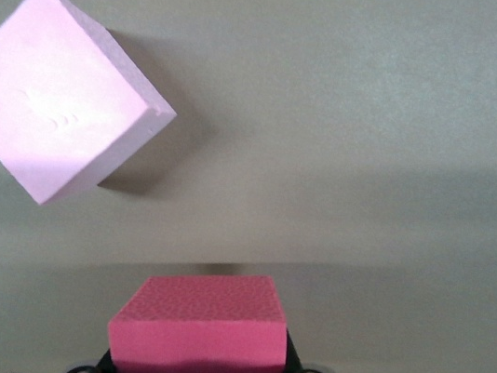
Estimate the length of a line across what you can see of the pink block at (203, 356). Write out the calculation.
True span ~ 5.9 cm
Endpoints: (112, 356), (285, 356)
Apparent span = 285 - 112 = 173 px
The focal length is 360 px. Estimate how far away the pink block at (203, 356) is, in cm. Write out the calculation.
Distance = focal length * true span / apparent span = 360 * 5.9 / 173 = 12.3 cm
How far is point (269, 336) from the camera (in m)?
0.116
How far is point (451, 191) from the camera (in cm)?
19.9
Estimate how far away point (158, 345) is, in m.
0.116
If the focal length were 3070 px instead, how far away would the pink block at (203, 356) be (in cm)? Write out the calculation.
Distance = focal length * true span / apparent span = 3070 * 5.9 / 173 = 104.7 cm
